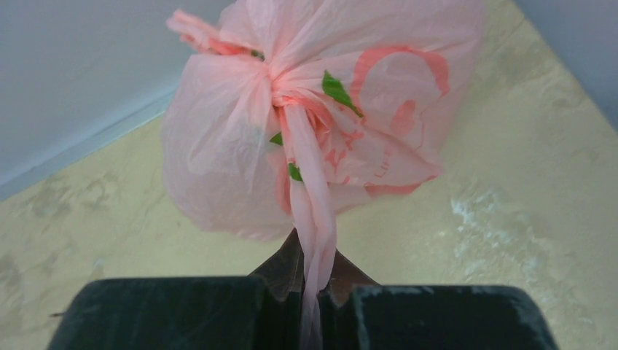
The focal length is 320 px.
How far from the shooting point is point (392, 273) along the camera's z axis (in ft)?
0.983

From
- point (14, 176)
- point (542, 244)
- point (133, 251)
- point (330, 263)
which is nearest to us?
point (330, 263)

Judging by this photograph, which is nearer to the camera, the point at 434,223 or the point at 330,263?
the point at 330,263

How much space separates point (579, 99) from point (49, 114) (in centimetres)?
57.3

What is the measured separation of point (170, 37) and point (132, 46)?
0.133 feet

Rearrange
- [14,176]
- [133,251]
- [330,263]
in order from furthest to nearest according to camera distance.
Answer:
[14,176], [133,251], [330,263]

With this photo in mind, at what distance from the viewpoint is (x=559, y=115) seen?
0.297 meters

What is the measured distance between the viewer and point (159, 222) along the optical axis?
14.32 inches

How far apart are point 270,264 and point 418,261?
0.776ft

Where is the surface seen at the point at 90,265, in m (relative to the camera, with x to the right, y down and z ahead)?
(-0.266, 0.102, 0.371)

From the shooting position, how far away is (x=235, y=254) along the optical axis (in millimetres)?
336

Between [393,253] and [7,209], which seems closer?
[393,253]

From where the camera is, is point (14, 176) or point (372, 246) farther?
point (14, 176)

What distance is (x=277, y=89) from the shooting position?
0.114m

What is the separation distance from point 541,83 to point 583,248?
15.8 centimetres

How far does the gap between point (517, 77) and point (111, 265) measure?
487mm

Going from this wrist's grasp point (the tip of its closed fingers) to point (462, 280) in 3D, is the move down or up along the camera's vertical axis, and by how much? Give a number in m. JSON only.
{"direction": "down", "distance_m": 0.065}

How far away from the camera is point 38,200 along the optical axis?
409mm

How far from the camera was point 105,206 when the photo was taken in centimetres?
38.5

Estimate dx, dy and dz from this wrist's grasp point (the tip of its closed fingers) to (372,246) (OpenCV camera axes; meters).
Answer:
(0.057, 0.039, 0.160)

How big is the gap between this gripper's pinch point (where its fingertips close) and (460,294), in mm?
118

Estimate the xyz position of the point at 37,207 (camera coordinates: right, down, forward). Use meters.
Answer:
(-0.362, 0.036, 0.407)

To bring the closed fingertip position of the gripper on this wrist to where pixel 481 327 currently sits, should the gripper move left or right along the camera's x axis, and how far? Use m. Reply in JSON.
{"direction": "right", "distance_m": 0.018}

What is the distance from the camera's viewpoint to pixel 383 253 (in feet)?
1.001

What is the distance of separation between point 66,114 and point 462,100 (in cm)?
45.5

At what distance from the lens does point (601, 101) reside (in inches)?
11.54

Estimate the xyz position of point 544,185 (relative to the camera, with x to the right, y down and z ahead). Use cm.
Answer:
(21.0, 0.6, 28.8)
